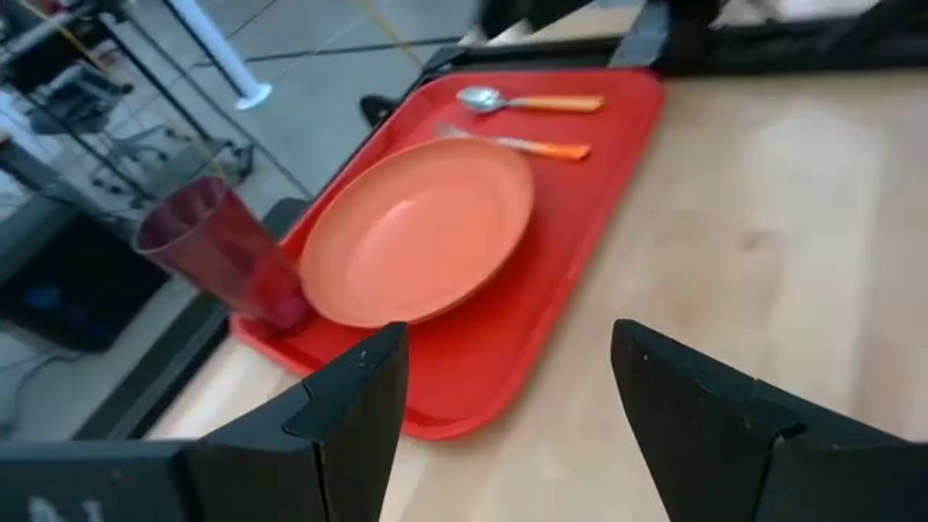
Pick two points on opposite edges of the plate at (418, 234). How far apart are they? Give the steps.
Real size ≈ 24.9 cm
Edge pixels: (315, 309), (520, 155)
Size in pixels = √((520 − 315)² + (309 − 155)²) = 256 px
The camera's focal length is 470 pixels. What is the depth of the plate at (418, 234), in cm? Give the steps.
Depth = focal length × real size / size in pixels = 470 × 24.9 / 256 = 45.7 cm
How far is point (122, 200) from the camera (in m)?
3.014
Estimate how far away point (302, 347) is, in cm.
46.6
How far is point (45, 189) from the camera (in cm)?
222.8
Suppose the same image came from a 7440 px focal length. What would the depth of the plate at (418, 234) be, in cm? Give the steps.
Depth = focal length × real size / size in pixels = 7440 × 24.9 / 256 = 723.7 cm
